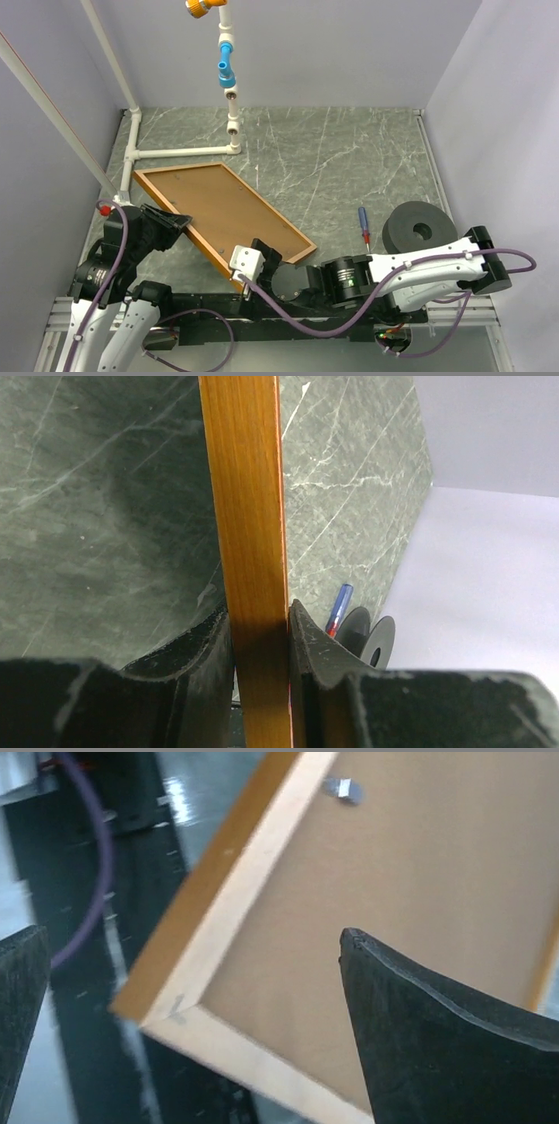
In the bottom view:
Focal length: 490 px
fingertips to the backing board at [447, 832], forward component along the gripper's pointing direction only? (Unit: centimeters) Just the number. 10.2
Please report the left/right offset of the backing board at [447, 832] from the gripper. (Unit: centimeters) right by 13.0
